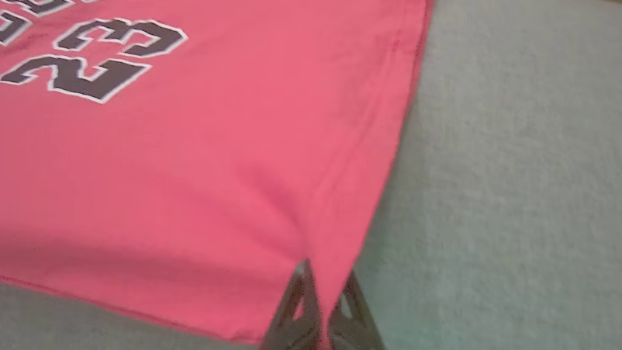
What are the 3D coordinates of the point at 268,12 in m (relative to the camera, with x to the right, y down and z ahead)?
(-0.028, -0.106, 0.274)

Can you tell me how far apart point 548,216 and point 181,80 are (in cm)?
21.0

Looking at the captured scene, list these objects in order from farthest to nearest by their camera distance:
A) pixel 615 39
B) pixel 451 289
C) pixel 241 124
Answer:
pixel 615 39 > pixel 241 124 > pixel 451 289

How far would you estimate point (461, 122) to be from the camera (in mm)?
229

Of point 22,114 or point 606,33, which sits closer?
point 22,114

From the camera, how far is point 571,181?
206 millimetres

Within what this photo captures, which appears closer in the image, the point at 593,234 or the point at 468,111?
the point at 593,234

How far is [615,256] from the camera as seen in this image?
0.18 metres

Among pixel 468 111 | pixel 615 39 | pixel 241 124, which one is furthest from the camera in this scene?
pixel 615 39

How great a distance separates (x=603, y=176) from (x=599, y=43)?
130 millimetres

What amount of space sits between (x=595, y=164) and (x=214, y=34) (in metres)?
0.24

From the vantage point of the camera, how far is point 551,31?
29.2 centimetres

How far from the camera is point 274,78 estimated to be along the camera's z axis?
0.22 meters

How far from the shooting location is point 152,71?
0.759 feet

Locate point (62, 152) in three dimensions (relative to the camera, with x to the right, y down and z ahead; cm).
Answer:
(-11.6, -1.0, 18.2)

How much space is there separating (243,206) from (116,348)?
86 millimetres

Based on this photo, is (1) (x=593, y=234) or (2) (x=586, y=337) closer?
(2) (x=586, y=337)

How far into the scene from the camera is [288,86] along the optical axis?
0.22 m

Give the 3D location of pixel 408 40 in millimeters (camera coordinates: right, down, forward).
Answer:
(62, -85, 260)

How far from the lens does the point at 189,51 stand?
245mm

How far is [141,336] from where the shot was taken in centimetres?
16.2

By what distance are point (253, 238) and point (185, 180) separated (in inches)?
1.73

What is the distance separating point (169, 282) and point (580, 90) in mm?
269
